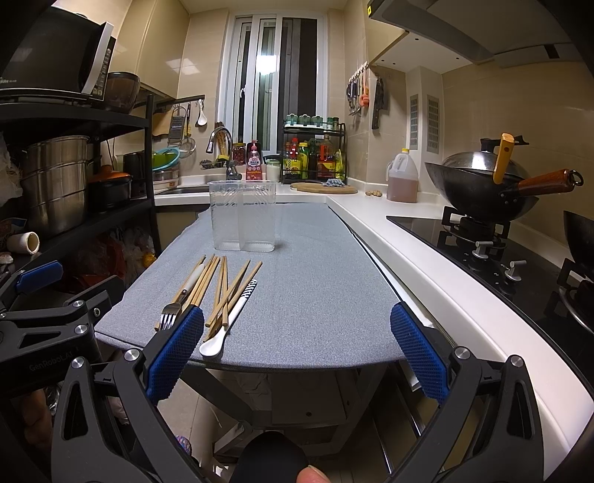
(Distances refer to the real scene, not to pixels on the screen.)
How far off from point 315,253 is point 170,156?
3.984ft

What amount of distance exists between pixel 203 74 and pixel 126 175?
3.402 ft

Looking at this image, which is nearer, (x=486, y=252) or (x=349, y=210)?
(x=486, y=252)

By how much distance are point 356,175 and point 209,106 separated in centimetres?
109.8

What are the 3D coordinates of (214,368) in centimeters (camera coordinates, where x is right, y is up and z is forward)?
(-9.2, -14.0, 21.7)

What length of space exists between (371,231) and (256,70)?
1.57 m

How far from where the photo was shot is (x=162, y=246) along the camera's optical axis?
1005 mm

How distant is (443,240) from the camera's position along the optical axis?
1.424 feet

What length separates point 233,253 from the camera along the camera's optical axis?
0.49 m

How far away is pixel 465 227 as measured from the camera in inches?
18.90

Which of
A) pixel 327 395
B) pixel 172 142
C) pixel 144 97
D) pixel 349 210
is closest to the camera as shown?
pixel 327 395

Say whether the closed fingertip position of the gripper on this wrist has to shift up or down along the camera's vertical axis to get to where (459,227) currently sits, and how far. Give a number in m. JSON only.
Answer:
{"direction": "up", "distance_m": 0.081}

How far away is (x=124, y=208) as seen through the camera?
0.69 metres

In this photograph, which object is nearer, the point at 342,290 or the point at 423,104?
the point at 342,290

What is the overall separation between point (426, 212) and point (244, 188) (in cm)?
66.9

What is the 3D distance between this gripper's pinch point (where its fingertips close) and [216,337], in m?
0.16

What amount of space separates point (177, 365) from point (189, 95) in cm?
173.9

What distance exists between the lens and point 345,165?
1332 millimetres

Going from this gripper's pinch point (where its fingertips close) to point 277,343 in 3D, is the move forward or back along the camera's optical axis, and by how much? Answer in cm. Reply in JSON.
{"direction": "forward", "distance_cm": 12.0}

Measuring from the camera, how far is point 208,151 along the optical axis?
1093 mm

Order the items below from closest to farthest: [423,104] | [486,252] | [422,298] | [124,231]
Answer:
1. [422,298]
2. [486,252]
3. [423,104]
4. [124,231]

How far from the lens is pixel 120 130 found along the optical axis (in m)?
0.68

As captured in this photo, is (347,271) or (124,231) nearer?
(347,271)

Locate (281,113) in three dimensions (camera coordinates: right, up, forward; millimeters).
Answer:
(-104, 924, 1433)

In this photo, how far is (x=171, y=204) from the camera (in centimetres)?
93.4

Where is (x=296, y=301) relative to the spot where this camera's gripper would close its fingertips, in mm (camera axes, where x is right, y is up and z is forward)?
(-1, -49, 204)

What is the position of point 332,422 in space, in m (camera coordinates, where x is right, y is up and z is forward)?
(0.088, -0.438, 0.425)
